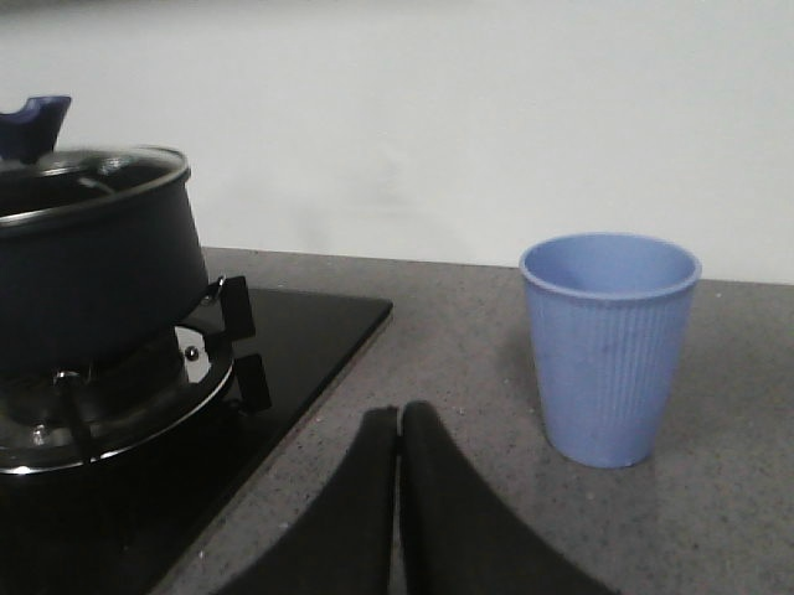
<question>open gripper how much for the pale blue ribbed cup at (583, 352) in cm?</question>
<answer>6.8 centimeters</answer>
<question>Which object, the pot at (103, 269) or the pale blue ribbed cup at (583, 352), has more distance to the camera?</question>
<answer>the pot</answer>
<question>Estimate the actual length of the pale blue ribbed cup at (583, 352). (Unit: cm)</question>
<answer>11.9 centimeters</answer>
